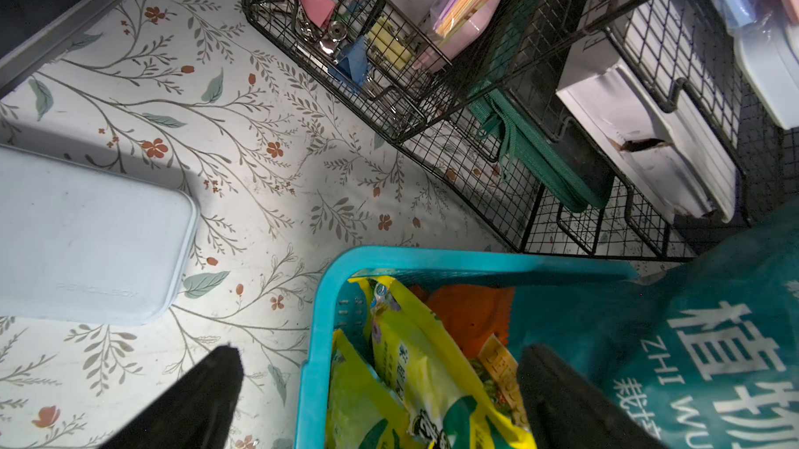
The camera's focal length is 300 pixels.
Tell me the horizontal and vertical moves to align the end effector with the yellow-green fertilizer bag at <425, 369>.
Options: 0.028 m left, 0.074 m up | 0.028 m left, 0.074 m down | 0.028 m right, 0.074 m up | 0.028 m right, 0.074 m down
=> 0.028 m right, 0.074 m down
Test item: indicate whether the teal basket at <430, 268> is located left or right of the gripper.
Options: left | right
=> right
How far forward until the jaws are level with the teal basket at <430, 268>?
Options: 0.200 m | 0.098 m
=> 0.098 m
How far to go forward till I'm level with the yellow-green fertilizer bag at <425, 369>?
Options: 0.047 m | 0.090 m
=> 0.047 m
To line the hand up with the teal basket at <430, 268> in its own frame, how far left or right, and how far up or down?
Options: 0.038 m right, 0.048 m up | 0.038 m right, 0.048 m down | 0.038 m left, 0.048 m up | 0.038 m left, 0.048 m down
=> 0.038 m right, 0.048 m down
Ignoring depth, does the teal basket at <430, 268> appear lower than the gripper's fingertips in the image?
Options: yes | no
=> no
